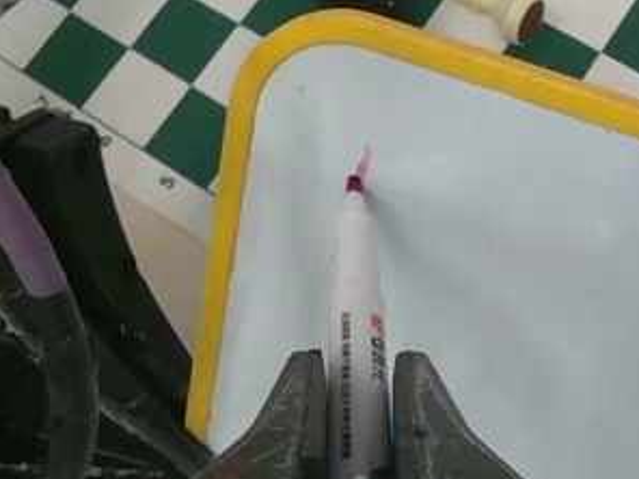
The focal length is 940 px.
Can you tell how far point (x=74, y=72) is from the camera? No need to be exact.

around 442 mm

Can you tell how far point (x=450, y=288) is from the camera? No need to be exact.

around 192 mm

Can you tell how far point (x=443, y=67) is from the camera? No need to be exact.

around 173 mm

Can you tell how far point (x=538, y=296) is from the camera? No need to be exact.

around 185 mm

